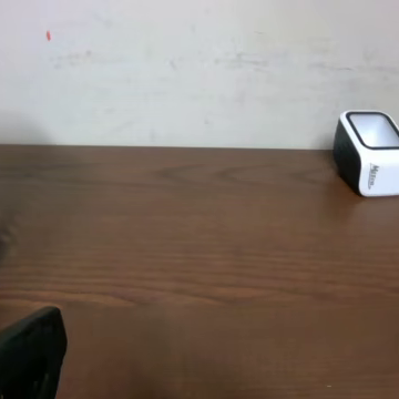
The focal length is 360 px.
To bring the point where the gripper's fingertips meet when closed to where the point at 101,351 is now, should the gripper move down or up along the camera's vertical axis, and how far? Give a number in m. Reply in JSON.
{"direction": "down", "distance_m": 0.084}

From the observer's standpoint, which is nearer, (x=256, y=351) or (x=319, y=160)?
(x=256, y=351)

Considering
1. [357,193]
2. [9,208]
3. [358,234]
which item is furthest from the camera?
[357,193]

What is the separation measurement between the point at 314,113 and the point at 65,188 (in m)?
0.403

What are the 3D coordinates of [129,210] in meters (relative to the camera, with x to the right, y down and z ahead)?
(-0.085, 0.014, 0.453)

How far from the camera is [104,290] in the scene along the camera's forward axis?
340mm

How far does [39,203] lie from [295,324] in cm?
34.1

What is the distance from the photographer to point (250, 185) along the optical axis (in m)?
0.509

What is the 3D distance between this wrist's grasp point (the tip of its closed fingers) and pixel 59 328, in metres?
0.045

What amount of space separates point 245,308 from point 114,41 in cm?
42.7

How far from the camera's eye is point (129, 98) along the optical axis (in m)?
0.581

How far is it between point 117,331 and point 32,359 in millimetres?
230

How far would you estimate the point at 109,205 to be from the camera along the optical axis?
1.518 ft

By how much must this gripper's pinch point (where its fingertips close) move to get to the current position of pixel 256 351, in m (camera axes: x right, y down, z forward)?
(0.037, 0.086, 0.187)

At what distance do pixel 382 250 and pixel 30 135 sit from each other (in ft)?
1.817

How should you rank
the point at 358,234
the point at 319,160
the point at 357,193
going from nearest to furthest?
the point at 358,234 < the point at 357,193 < the point at 319,160

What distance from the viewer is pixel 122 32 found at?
1.746ft

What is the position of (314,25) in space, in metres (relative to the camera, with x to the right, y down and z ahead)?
(0.172, -0.261, 0.521)

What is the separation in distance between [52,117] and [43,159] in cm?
7.1

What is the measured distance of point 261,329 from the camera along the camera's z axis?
11.77 inches

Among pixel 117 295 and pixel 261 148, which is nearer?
pixel 117 295

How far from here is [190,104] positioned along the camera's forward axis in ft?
1.917

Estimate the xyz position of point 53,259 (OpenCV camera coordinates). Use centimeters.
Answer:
(-14.5, 6.1, 37.7)

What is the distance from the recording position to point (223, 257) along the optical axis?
1.239ft

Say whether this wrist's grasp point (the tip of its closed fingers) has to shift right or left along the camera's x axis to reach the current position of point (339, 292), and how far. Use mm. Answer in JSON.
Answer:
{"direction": "right", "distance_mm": 126}

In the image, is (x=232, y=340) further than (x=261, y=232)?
No

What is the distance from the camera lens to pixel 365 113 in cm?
51.7
